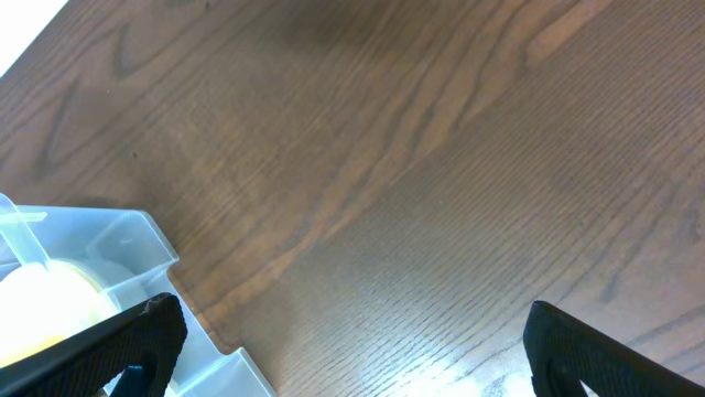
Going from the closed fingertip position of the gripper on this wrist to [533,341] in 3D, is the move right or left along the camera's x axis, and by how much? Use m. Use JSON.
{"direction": "right", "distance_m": 0.048}

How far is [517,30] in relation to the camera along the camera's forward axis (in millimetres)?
283

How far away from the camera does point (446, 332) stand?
0.30m

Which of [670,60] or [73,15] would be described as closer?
[670,60]

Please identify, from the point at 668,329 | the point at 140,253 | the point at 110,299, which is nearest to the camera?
the point at 110,299

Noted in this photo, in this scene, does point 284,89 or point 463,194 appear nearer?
point 463,194

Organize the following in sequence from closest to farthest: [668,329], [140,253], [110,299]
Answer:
[110,299] < [668,329] < [140,253]

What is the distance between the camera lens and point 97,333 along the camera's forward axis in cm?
6.8

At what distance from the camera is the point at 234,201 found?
331 millimetres

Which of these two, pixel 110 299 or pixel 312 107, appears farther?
pixel 312 107

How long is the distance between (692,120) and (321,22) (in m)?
0.30

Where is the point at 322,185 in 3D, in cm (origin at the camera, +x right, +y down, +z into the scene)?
(-2.4, -1.0, 31.5)

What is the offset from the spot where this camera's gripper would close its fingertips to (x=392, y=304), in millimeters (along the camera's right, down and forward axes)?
(38, 58, 214)

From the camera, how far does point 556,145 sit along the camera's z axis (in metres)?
0.28

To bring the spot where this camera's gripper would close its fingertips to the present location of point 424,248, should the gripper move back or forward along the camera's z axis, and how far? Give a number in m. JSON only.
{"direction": "forward", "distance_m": 0.207}

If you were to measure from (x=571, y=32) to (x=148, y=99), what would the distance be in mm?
375

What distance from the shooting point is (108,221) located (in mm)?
335

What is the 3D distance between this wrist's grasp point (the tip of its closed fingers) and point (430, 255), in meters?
0.22

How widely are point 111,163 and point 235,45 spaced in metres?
0.17

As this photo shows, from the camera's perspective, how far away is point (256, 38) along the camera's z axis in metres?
0.32

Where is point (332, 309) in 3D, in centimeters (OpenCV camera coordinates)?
(-1.5, 10.0, 31.8)

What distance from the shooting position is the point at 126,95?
13.71 inches

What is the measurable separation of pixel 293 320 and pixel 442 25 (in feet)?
0.94

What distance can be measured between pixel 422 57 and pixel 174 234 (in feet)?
0.92

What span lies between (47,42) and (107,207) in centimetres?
18.1

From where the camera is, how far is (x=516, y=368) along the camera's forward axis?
292mm

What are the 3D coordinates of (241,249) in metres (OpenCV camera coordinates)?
(-0.100, 0.049, 0.332)
